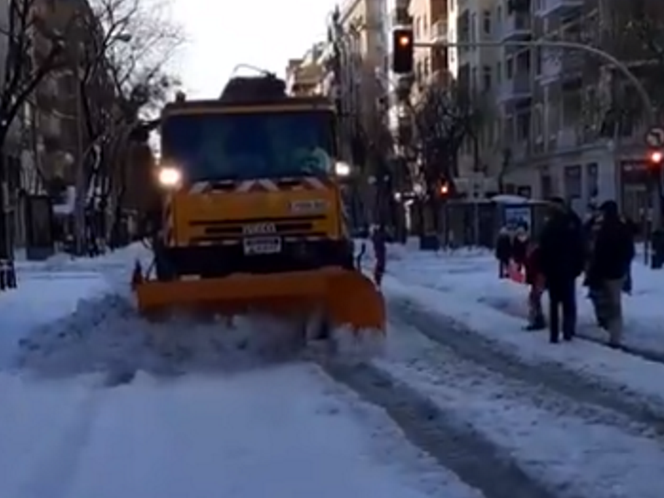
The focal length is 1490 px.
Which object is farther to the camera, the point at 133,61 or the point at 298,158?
the point at 133,61

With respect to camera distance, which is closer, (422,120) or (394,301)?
(394,301)

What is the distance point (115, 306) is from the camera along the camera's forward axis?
23704 millimetres

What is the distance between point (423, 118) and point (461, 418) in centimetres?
6674

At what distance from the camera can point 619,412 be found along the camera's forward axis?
12.4 meters

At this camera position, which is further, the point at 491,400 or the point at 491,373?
the point at 491,373

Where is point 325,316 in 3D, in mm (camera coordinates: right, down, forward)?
(-71, 790, 17504)

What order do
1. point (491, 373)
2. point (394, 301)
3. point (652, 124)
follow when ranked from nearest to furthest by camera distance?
point (491, 373)
point (394, 301)
point (652, 124)

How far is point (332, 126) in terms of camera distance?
18.7 m

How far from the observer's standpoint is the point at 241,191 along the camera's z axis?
18.2 m

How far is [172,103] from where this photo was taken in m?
18.9

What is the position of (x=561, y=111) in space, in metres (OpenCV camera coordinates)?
(10.76, -6.47, 69.85)

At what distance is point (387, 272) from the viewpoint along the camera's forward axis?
44.2 metres

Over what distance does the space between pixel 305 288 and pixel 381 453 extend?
6.70 metres

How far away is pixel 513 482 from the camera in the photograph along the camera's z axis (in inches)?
366

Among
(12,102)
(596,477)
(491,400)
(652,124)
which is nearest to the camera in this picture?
(596,477)

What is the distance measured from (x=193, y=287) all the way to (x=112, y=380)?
2.11 meters

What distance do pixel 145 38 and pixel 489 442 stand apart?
175 feet

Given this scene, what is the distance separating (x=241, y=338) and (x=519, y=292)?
14.5 meters

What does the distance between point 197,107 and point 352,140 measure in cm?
209

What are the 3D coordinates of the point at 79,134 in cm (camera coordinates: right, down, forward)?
(-1179, -534, 7062)

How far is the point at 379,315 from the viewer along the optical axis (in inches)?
695

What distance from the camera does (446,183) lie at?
75891 millimetres
